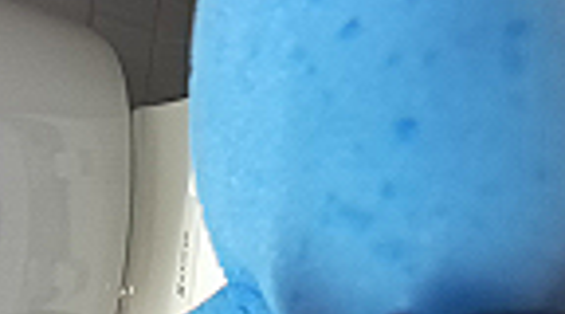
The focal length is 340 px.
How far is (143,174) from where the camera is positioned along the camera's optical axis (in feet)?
1.00

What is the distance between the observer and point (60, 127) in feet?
0.87

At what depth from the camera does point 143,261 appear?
305 mm

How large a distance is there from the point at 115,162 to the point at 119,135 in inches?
0.92

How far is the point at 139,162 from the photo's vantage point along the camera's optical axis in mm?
308

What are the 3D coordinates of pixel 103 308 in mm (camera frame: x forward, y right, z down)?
(306, -157, 133)

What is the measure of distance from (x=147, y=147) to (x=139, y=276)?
4.53 inches

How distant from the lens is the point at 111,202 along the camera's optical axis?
290 millimetres

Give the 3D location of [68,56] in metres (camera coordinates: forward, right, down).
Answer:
(0.282, -0.174, -0.081)

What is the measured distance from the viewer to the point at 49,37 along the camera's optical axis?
0.28m

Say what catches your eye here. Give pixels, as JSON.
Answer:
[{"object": "sponge", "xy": [413, 147]}]

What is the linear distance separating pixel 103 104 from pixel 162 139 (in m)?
0.06

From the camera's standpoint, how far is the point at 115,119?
293 mm

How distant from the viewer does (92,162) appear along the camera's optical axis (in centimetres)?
27.9

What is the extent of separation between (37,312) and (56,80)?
0.18 m
